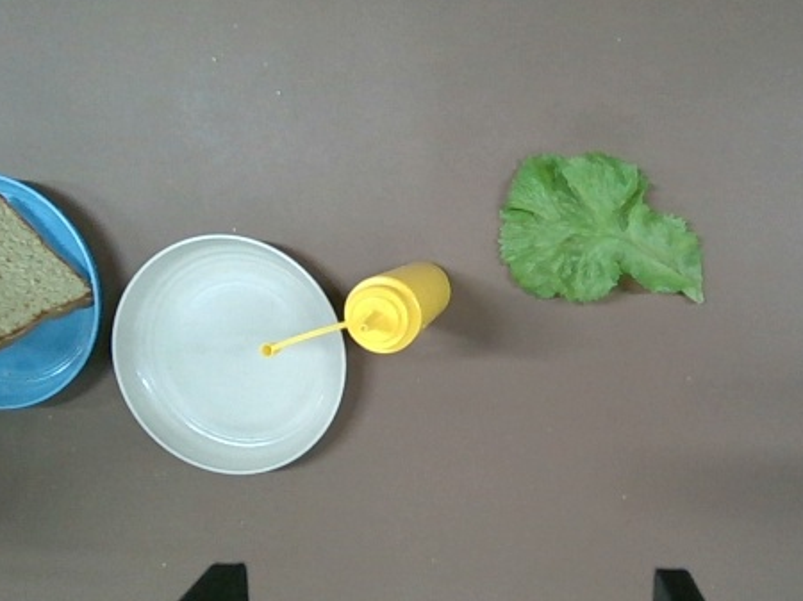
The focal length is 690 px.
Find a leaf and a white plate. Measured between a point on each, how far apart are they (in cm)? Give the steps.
Leaf: at (579, 222), depth: about 52.5 cm
White plate: at (238, 411), depth: about 58.3 cm
Offset in the image plane: about 31.9 cm
Depth offset = 58.3 - 52.5 = 5.8 cm
Straight-line distance = sqrt(offset in the image plane^2 + depth offset^2) = sqrt(31.9^2 + 5.8^2) = 32.4 cm
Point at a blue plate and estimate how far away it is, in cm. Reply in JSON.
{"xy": [31, 370], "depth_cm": 59.1}
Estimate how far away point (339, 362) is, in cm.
55.6
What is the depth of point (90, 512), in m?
0.62
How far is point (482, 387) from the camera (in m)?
0.57
